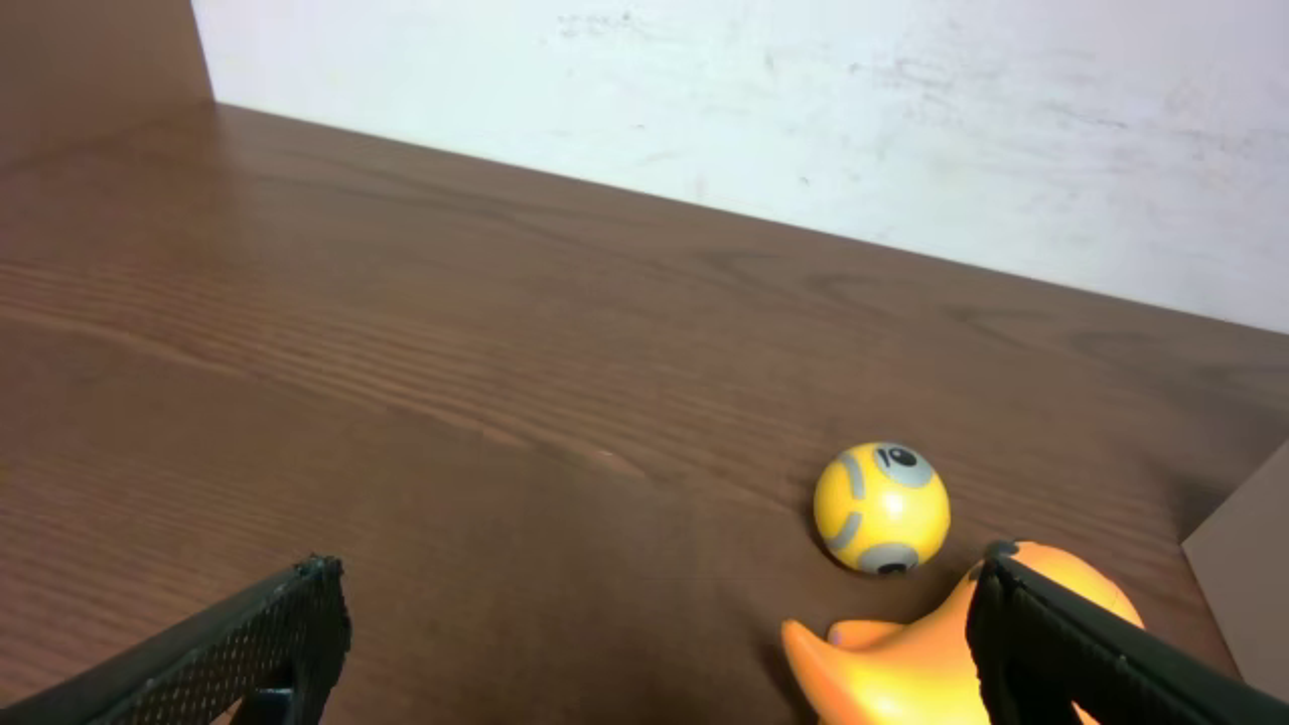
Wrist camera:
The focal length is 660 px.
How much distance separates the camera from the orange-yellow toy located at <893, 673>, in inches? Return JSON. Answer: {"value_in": 8.0}
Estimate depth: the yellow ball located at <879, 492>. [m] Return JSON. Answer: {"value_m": 0.273}
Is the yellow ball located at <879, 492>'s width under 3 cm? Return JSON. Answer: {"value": false}
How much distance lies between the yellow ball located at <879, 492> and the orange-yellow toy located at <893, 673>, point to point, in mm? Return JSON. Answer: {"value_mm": 85}
